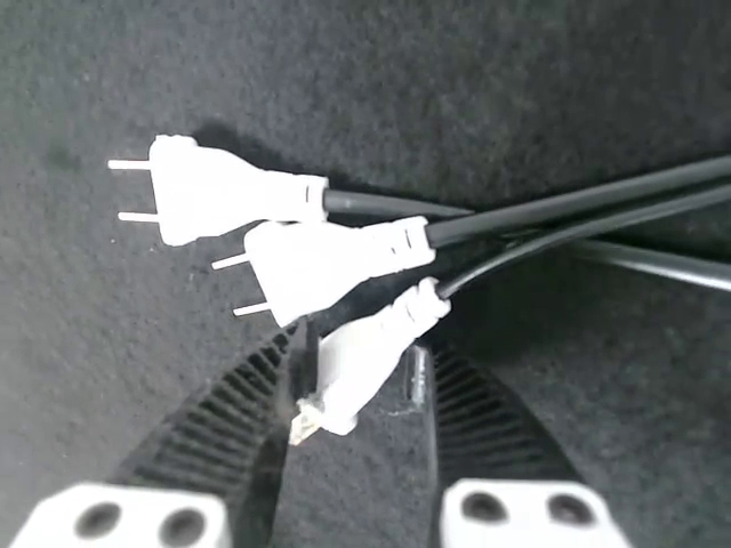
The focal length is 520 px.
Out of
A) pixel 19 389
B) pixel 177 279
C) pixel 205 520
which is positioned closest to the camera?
pixel 205 520

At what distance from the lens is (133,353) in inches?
6.54

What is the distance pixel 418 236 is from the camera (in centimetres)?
11.8

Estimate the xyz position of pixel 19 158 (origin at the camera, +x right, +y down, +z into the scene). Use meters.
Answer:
(-0.101, -0.033, 0.156)

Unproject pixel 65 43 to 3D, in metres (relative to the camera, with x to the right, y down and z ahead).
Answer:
(-0.077, -0.058, 0.136)

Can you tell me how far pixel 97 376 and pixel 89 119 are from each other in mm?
86

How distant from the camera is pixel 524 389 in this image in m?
0.122

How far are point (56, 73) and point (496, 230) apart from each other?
0.123 meters

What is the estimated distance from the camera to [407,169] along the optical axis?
0.387ft

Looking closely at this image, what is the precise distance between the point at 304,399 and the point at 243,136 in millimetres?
66

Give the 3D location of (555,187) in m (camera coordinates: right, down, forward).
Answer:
(0.041, -0.016, 0.107)

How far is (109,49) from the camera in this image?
13.2 centimetres

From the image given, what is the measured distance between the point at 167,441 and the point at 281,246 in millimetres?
54

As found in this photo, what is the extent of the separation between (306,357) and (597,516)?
66 millimetres

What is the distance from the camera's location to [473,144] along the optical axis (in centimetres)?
11.1

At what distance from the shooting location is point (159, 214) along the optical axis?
0.140m

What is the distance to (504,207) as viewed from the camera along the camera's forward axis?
11.2 cm

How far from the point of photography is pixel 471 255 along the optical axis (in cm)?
12.1

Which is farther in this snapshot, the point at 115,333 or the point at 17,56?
the point at 115,333

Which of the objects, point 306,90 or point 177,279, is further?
point 177,279

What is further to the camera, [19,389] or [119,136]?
[19,389]

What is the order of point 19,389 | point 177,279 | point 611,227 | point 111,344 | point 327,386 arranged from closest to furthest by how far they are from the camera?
point 611,227 → point 327,386 → point 177,279 → point 111,344 → point 19,389

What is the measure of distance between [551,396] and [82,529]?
0.096 m
